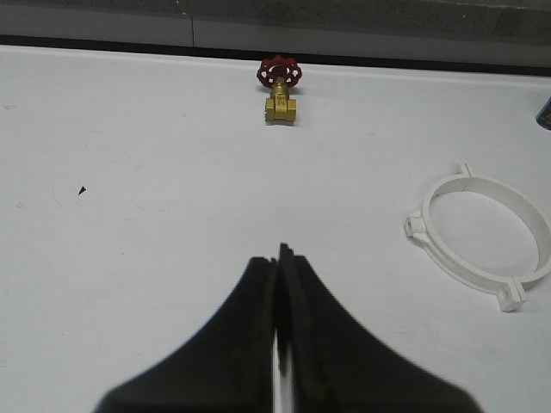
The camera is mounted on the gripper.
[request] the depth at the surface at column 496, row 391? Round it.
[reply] 0.31 meters.
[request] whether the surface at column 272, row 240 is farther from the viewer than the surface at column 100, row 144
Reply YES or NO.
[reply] NO.
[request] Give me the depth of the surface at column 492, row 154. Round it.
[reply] 0.47 meters.
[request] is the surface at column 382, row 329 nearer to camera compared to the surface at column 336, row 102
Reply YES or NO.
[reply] YES.
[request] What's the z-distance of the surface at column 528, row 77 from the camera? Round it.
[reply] 0.58 meters.
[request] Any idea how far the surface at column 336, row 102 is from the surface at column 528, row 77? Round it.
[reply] 0.28 meters.
